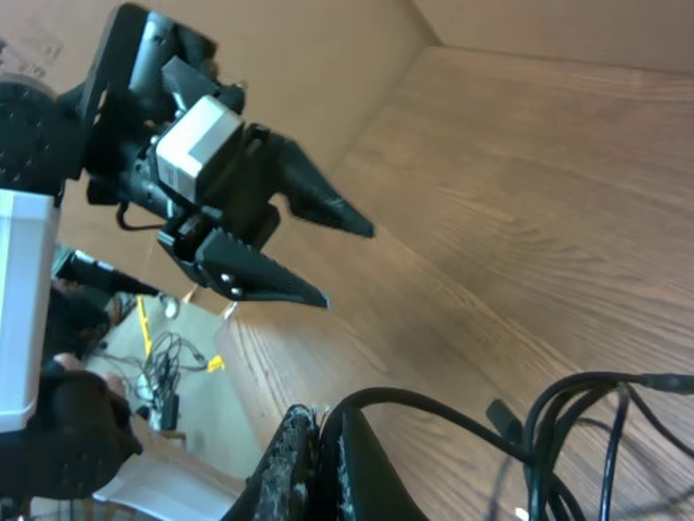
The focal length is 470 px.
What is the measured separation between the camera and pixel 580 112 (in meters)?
0.672

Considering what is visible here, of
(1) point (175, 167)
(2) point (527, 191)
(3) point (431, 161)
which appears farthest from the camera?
(3) point (431, 161)

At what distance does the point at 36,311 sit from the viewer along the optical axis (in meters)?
0.314

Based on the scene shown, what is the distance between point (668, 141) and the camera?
568mm

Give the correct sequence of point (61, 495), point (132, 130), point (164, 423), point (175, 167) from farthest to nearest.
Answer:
point (164, 423)
point (61, 495)
point (132, 130)
point (175, 167)

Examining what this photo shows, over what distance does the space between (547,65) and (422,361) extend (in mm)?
512

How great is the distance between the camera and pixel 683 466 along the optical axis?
16.76 inches

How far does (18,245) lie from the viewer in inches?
11.49

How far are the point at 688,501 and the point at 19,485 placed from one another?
1.788ft

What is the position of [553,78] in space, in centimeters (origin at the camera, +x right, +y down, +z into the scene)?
(32.2, -28.4, 73.4)

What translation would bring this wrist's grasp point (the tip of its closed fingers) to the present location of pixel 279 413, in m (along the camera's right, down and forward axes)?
(-0.114, 0.229, 0.713)

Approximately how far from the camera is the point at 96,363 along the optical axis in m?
3.255

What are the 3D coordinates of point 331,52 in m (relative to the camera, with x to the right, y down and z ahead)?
(-0.030, -0.416, 0.935)

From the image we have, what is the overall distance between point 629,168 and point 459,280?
10.07 inches

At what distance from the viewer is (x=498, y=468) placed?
531 mm

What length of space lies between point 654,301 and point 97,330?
3651mm

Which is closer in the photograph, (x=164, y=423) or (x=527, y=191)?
(x=527, y=191)

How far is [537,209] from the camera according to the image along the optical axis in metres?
0.648

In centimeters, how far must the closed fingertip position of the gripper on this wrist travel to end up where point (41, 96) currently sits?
28.1

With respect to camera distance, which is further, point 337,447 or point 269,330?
point 269,330

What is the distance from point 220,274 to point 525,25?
2.259ft

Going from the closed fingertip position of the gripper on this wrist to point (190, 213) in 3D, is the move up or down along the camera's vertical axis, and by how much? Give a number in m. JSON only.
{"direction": "up", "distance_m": 0.062}

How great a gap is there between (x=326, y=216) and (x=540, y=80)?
1.990 feet

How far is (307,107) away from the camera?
0.959 metres

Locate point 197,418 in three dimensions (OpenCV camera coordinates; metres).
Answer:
(-0.763, 0.808, 2.377)

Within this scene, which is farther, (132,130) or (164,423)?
(164,423)

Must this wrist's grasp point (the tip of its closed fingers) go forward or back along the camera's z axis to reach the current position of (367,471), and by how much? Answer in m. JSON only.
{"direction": "back", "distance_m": 0.028}
